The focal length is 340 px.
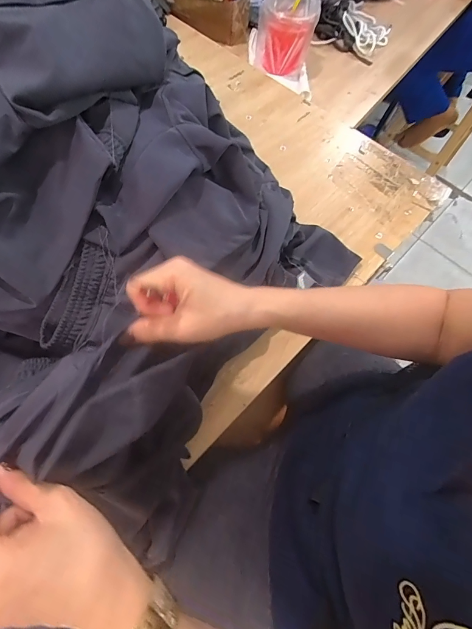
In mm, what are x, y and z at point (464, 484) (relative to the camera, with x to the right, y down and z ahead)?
(120, 88, 218)

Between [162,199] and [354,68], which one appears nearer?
[162,199]

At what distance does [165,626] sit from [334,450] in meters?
0.212

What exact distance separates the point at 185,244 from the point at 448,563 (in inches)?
12.06

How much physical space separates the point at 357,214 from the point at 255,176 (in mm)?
256

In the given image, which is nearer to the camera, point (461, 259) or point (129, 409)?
point (129, 409)

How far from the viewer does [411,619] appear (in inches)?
7.89

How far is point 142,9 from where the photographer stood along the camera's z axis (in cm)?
32.0

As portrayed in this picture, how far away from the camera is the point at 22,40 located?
0.867ft

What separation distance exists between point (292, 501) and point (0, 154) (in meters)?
0.459

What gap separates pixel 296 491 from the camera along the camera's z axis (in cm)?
40.0

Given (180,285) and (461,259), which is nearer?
(180,285)

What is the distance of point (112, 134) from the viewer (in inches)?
12.97

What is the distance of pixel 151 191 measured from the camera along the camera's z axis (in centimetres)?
34.2

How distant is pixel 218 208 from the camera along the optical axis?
1.279 feet

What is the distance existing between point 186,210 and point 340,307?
7.50 inches

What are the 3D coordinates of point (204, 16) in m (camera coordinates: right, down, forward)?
(-0.078, -0.742, 0.750)

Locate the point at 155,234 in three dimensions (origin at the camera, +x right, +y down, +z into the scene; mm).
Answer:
(-90, -90, 359)

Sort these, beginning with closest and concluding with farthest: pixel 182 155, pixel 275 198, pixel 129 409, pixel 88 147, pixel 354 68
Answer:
1. pixel 129 409
2. pixel 88 147
3. pixel 182 155
4. pixel 275 198
5. pixel 354 68

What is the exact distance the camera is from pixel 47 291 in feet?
1.133

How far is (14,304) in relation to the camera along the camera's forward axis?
0.340m

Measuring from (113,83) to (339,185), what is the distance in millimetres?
435

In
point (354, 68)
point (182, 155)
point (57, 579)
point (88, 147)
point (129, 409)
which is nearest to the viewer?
point (57, 579)
